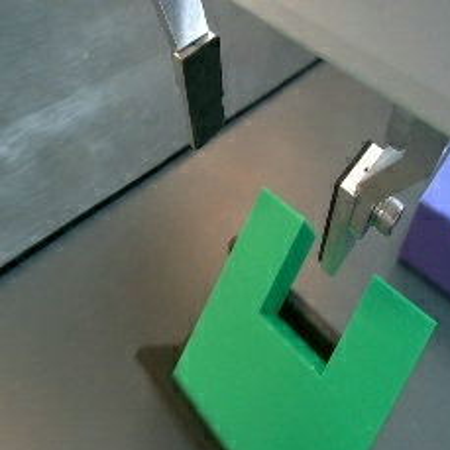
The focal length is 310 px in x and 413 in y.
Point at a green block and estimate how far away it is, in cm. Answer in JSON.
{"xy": [299, 427], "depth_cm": 15.2}
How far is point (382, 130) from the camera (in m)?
0.39
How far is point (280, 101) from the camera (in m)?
0.42
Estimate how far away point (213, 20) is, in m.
0.39
